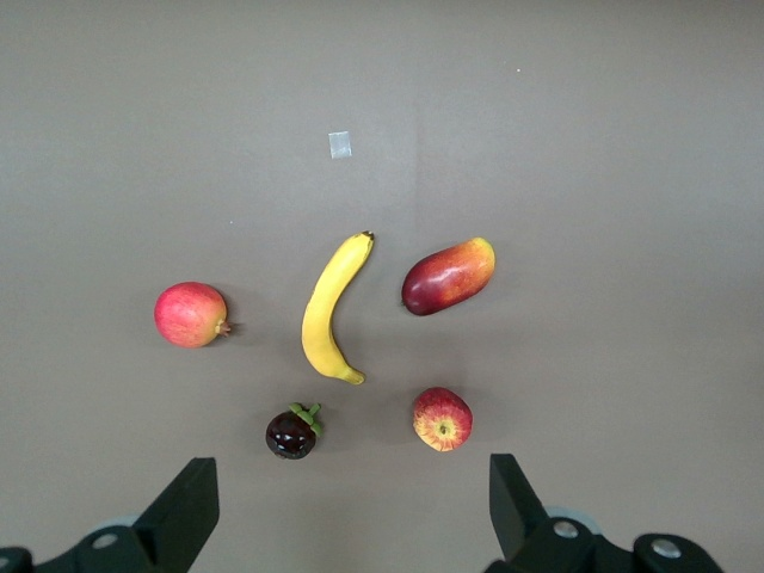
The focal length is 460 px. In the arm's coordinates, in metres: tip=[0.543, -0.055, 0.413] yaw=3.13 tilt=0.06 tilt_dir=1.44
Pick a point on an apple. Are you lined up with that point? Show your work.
Apple: pixel (442, 412)
Spot straight below the gripper: (379, 292)
Error right in the picture ≈ 0.071 m
Error up in the picture ≈ -0.135 m
Picture right, in the arm's axes = (cos(yaw), sin(yaw)) = (cos(3.13), sin(3.13)) = (-1.000, 0.012)
Picture up, in the arm's axes = (-sin(yaw), cos(yaw)) = (-0.012, -1.000)
Move = error right · picture right + error up · picture up = 0.071 · (-1.000, 0.012) + (-0.135) · (-0.012, -1.000) = (-0.069, 0.136) m
Target = tip + move = (0.543, -0.055) + (-0.069, 0.136) = (0.474, 0.081) m
Distance to move = √((-0.069)² + 0.136²) = 0.153 m
Lined up (within 0.02 m)? 0.153 ≥ 0.02, so no
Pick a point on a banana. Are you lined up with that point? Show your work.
Banana: pixel (325, 357)
Spot straight below the gripper: (379, 292)
Error right in the picture ≈ -0.067 m
Error up in the picture ≈ -0.074 m
Picture right, in the arm's axes = (cos(yaw), sin(yaw)) = (cos(3.13), sin(3.13)) = (-1.000, 0.012)
Picture up, in the arm's axes = (-sin(yaw), cos(yaw)) = (-0.012, -1.000)
Move = error right · picture right + error up · picture up = -0.067 · (-1.000, 0.012) + (-0.074) · (-0.012, -1.000) = (0.068, 0.073) m
Target = tip + move = (0.543, -0.055) + (0.068, 0.073) = (0.611, 0.018) m
Distance to move = √(0.068² + 0.073²) = 0.100 m
Lined up (within 0.02 m)? 0.100 ≥ 0.02, so no
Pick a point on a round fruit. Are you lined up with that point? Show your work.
Round fruit: pixel (293, 432)
Spot straight below the gripper: (379, 292)
Error right in the picture ≈ -0.107 m
Error up in the picture ≈ -0.161 m
Picture right, in the arm's axes = (cos(yaw), sin(yaw)) = (cos(3.13), sin(3.13)) = (-1.000, 0.012)
Picture up, in the arm's axes = (-sin(yaw), cos(yaw)) = (-0.012, -1.000)
Move = error right · picture right + error up · picture up = -0.107 · (-1.000, 0.012) + (-0.161) · (-0.012, -1.000) = (0.109, 0.160) m
Target = tip + move = (0.543, -0.055) + (0.109, 0.160) = (0.652, 0.105) m
Distance to move = √(0.109² + 0.160²) = 0.194 m
Lined up (within 0.02 m)? 0.194 ≥ 0.02, so no
